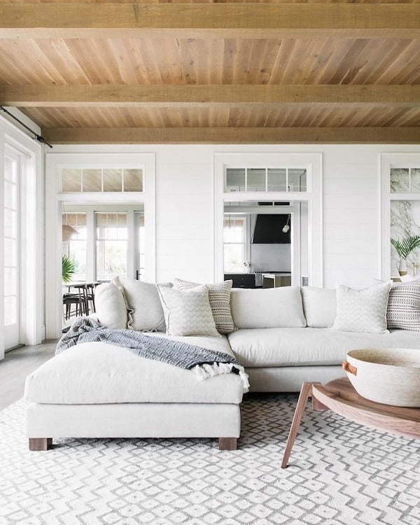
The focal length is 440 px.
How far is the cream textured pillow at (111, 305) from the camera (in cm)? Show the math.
Endpoints: (108, 282), (113, 329)
Physical size ≈ 38.2 cm
Size in pixels = sqrt((113 - 108)^2 + (329 - 282)^2) = 47 px
Distance from the camera = focal length * physical size / size in pixels = 440 * 38.2 / 47 = 357.6 cm
